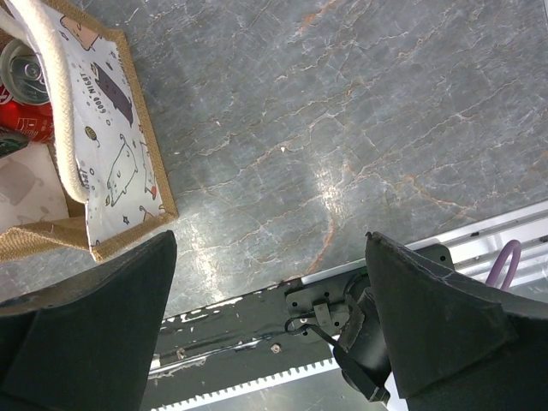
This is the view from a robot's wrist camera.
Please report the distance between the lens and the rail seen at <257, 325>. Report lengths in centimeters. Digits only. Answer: 41.6
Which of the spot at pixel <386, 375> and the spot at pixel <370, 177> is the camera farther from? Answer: spot at pixel <370, 177>
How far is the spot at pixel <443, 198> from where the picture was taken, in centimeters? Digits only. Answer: 38.3
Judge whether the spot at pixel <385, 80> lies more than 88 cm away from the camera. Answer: No
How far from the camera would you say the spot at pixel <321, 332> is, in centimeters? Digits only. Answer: 40.2
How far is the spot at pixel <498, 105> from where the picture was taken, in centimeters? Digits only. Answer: 36.4
